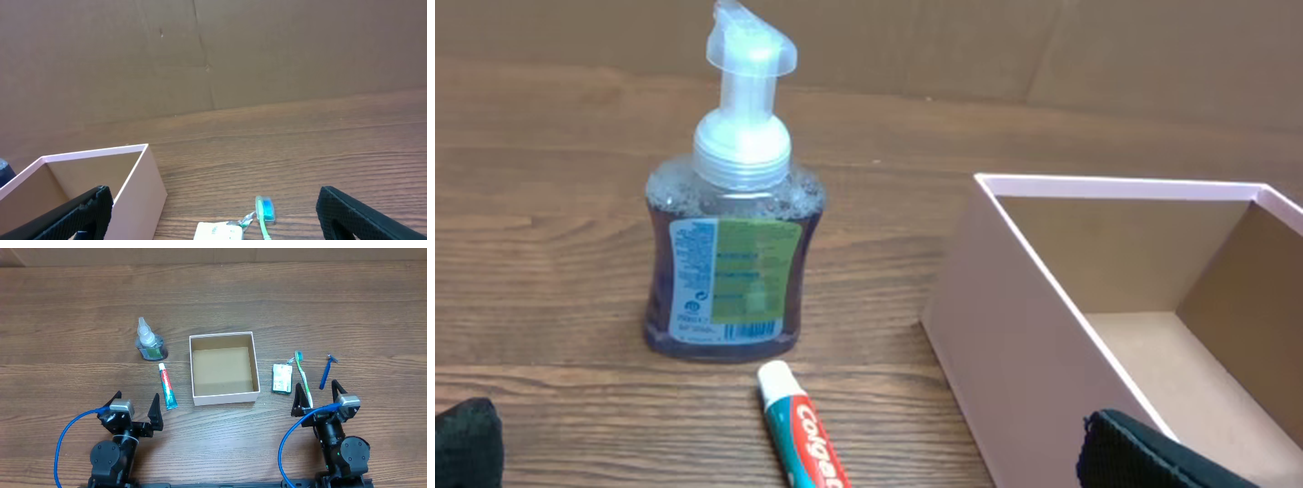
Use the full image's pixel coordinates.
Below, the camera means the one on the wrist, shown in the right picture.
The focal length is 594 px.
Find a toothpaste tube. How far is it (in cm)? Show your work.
Location: (816, 478)
Opposite edges: (786, 471), (835, 448)
Span in the image = √((835 - 786)² + (471 - 448)²) = 54 px
True span ≈ 2.3 cm
Depth = focal length · true span / span in the image = 594 · 2.3 / 54 = 25.3 cm
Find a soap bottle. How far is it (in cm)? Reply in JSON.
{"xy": [731, 238], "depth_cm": 25.4}
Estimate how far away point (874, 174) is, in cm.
49.3
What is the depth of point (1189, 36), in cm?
63.6
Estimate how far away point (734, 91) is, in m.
0.23
